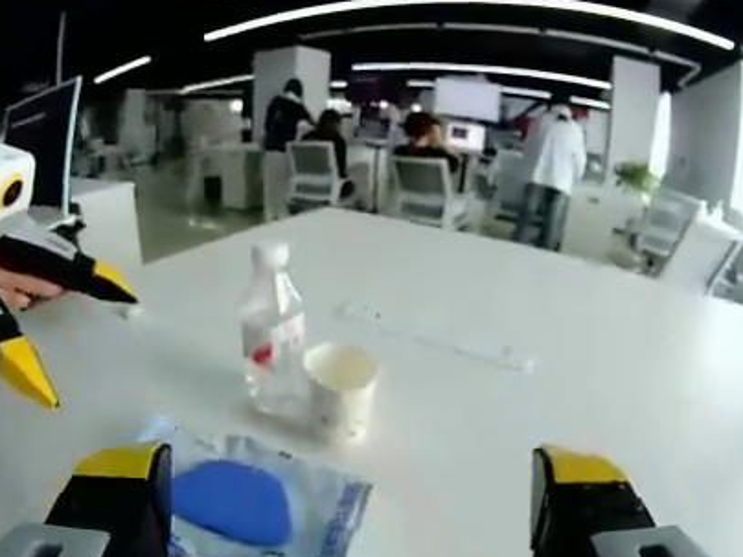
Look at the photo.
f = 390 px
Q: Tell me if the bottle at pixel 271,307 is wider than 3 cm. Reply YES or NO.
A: YES.
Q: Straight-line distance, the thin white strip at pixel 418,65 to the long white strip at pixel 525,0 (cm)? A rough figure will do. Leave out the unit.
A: 237
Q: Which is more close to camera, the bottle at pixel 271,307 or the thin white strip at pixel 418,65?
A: bottle
